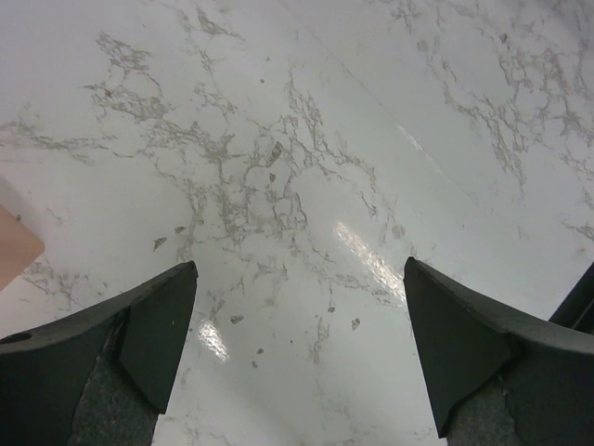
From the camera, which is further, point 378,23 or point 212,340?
point 378,23

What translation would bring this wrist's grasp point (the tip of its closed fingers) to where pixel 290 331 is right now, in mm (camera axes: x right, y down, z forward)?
(-8, 73, 164)

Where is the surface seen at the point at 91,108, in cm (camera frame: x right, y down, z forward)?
(-18.1, -10.0, 31.0)

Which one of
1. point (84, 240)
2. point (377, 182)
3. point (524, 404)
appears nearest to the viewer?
point (524, 404)

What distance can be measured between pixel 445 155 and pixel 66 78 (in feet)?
1.156

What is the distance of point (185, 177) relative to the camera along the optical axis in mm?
315

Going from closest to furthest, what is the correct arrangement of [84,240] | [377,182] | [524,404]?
[524,404]
[84,240]
[377,182]

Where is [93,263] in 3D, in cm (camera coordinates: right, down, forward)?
(-17.1, 3.2, 29.5)

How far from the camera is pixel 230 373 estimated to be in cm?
30.1

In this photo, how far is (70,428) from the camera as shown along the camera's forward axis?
0.071 m

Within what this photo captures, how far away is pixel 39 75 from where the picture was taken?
306mm

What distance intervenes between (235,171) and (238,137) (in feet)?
0.102

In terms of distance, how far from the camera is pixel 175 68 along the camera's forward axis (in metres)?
0.325

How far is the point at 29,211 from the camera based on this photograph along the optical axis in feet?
0.958

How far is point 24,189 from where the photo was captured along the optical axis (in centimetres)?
29.4

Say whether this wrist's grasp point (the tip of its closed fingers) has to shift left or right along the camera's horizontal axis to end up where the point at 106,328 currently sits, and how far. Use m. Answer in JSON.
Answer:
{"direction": "left", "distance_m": 0.043}

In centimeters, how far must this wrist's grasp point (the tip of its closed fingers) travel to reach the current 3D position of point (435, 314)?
5.7

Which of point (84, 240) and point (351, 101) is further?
point (351, 101)

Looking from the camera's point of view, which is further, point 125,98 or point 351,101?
point 351,101

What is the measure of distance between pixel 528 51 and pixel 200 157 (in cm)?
36.3

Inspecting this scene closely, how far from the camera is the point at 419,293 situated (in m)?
0.130

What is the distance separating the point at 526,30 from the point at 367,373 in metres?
0.396

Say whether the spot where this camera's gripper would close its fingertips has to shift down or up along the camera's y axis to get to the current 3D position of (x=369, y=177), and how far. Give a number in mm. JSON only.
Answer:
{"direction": "up", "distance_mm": 62}

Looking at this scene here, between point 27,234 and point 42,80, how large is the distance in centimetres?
13.3

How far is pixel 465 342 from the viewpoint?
0.093 metres

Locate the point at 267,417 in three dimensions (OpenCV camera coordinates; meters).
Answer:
(-0.029, 0.161, 0.302)

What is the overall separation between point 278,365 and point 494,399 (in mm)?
250
